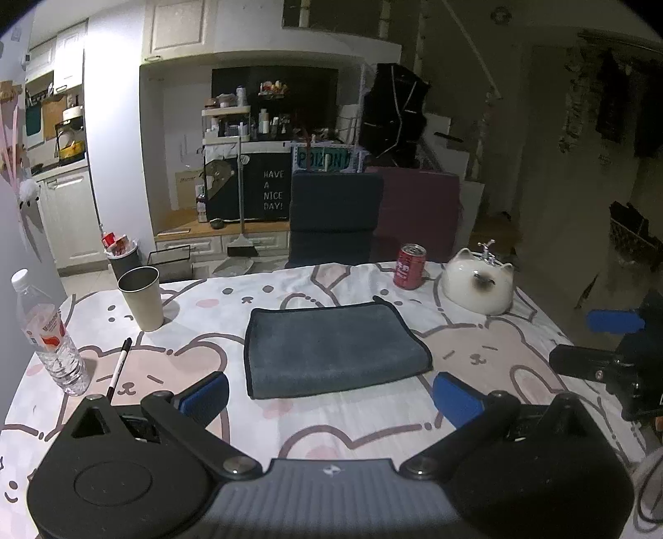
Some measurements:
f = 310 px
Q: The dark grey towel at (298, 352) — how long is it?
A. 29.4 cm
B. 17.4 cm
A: A. 29.4 cm
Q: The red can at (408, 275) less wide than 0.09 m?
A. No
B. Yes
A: B. Yes
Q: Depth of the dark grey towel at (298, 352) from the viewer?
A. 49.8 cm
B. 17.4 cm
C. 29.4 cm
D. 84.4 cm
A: A. 49.8 cm
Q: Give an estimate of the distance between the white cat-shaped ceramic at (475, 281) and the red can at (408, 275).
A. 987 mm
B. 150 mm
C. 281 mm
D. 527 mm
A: B. 150 mm
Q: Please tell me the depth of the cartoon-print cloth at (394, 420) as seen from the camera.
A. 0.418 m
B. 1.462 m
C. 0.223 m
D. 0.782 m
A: A. 0.418 m
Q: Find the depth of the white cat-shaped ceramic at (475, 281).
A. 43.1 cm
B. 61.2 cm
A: B. 61.2 cm
